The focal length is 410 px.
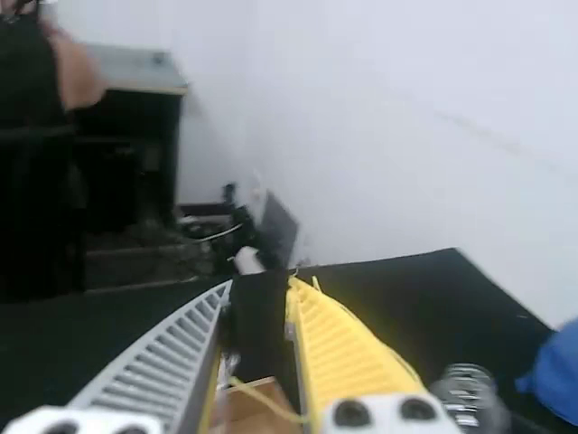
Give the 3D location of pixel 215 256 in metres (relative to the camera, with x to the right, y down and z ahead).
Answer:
(-0.316, 0.221, 2.055)

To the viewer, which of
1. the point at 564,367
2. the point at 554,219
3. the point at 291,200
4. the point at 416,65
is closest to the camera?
the point at 564,367

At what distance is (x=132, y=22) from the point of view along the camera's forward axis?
1.911 metres

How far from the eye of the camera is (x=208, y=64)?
1994 mm

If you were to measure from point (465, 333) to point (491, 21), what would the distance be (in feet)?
1.904

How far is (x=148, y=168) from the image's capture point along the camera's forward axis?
202.9 cm

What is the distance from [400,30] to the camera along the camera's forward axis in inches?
40.09

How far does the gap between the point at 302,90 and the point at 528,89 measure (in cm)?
91.3

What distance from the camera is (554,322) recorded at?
709 millimetres

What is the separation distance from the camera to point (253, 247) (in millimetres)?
2047

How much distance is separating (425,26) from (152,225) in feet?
5.504

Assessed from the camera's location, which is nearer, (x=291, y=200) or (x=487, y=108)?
(x=487, y=108)

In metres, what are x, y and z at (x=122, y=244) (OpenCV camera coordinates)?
(-0.758, 0.157, 2.001)

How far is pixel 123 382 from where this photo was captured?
0.085 meters

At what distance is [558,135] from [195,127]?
5.642 ft

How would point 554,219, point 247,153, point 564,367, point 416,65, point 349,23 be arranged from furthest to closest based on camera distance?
point 247,153
point 349,23
point 416,65
point 554,219
point 564,367

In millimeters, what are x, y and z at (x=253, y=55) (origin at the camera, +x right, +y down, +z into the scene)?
(-119, -740, 1949)

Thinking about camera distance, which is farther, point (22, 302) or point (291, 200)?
point (291, 200)

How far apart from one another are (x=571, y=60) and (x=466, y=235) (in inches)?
14.72

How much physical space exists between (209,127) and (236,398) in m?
1.831

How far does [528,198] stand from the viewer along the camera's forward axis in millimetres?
741

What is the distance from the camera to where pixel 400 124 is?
41.35 inches
